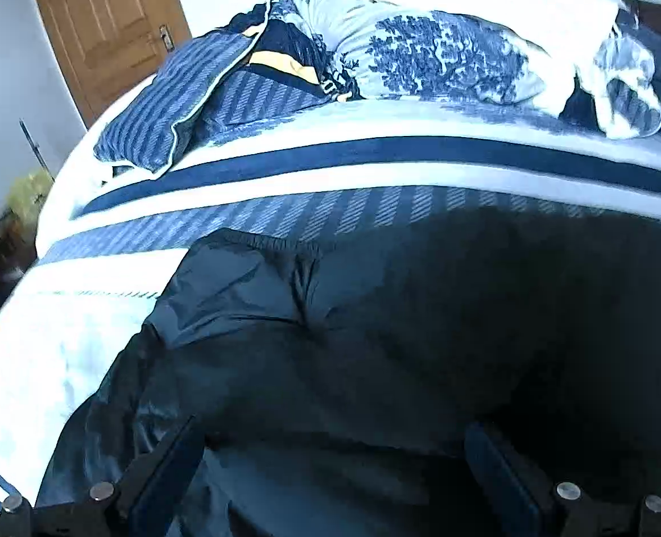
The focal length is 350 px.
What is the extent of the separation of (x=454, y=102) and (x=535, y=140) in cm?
22.9

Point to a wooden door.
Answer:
(107, 17)

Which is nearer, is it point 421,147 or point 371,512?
point 371,512

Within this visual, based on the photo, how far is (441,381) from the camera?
11.5 centimetres

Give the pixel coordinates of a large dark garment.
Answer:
[386, 341]

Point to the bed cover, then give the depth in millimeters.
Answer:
(386, 182), 396 millimeters

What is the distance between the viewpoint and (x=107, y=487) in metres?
0.057

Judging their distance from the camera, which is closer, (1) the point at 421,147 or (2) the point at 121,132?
(1) the point at 421,147

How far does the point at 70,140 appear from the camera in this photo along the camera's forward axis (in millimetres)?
1766

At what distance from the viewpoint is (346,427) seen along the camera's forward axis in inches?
4.25

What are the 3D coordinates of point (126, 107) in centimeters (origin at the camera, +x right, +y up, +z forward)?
(-51.3, 43.7, 71.9)

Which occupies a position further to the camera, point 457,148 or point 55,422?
point 457,148

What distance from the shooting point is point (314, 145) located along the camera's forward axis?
0.530 meters

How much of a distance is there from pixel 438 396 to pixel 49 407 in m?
0.345

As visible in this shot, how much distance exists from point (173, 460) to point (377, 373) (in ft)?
0.252

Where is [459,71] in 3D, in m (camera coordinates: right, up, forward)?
(0.247, 0.397, 0.574)

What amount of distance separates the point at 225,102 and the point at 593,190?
27.74 inches

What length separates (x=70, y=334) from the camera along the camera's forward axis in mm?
312

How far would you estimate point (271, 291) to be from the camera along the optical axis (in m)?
0.177

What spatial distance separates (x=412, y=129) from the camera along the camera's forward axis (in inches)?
20.45
